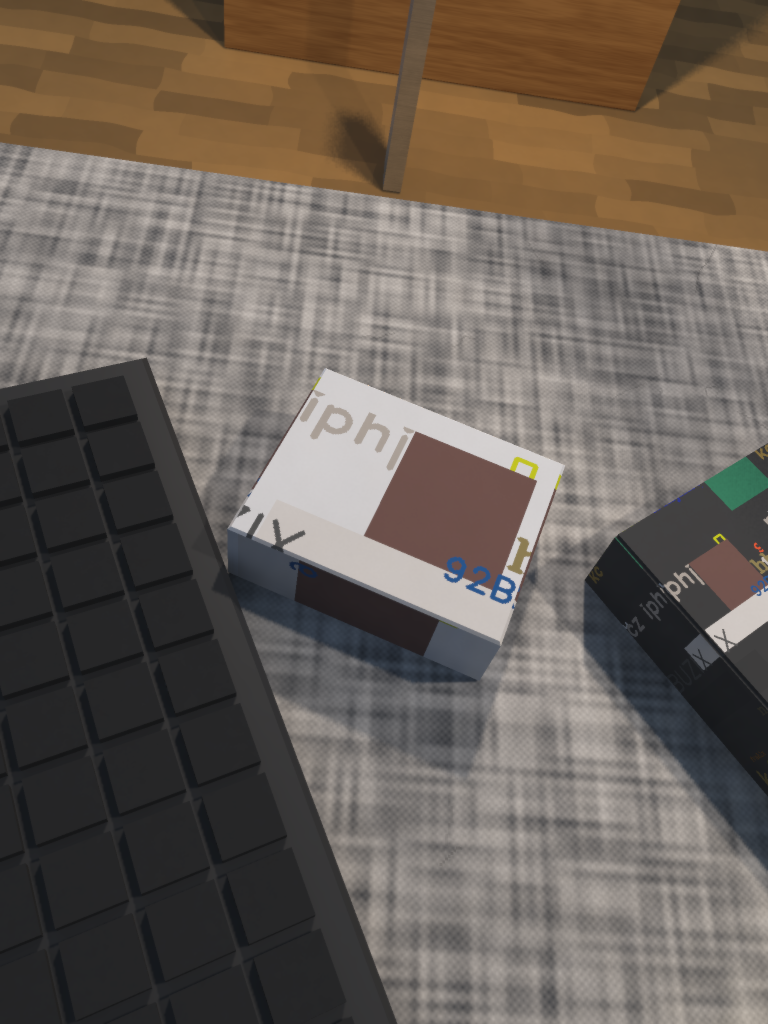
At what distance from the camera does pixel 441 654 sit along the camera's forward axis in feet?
0.832

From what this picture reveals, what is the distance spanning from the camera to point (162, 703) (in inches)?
8.96

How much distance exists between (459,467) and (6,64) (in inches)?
63.51

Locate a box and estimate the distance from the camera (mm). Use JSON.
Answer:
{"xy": [396, 522], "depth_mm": 252}

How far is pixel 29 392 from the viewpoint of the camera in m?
0.273

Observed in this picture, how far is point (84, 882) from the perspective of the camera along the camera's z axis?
0.658 feet

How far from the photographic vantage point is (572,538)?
11.40 inches

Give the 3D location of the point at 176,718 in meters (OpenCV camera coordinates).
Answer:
(-0.053, 0.053, 0.226)

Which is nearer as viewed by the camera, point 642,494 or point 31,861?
point 31,861

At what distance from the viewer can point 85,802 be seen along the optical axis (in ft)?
0.688

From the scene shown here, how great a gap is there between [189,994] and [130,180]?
0.290 metres

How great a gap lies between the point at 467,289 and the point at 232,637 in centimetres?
17.6

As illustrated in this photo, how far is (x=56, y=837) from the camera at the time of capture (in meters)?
0.205

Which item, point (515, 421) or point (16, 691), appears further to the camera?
point (515, 421)

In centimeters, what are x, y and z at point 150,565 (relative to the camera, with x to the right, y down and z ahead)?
(-6.4, 1.5, 24.5)

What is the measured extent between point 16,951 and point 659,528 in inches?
7.79

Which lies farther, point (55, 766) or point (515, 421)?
point (515, 421)

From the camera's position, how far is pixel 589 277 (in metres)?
0.358
